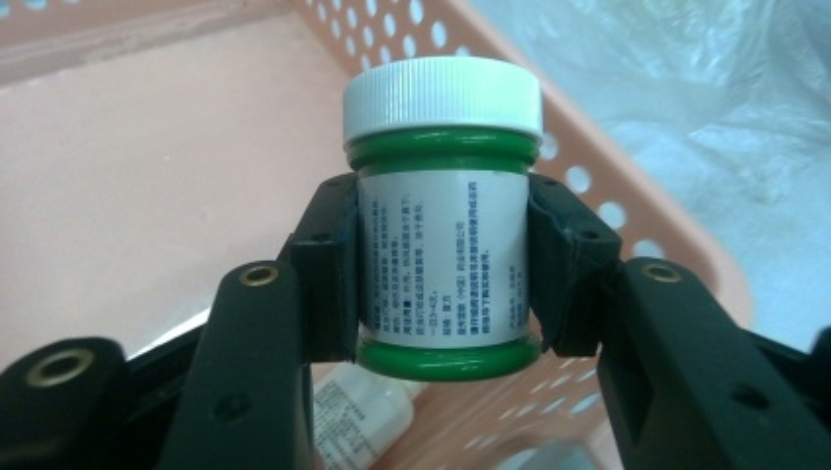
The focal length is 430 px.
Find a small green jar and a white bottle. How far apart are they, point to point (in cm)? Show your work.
Small green jar: pixel (441, 112), depth ≈ 8.4 cm
White bottle: pixel (361, 398), depth ≈ 13.0 cm
Gap across the image ≈ 7.8 cm
Depth gap = 13.0 − 8.4 = 4.6 cm
Straight-line distance = √(gap across the image² + depth gap²) = √(7.8² + 4.6²) = 9.1 cm
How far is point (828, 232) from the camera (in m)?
0.226
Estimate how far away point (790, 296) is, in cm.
20.3
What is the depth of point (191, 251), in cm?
17.3
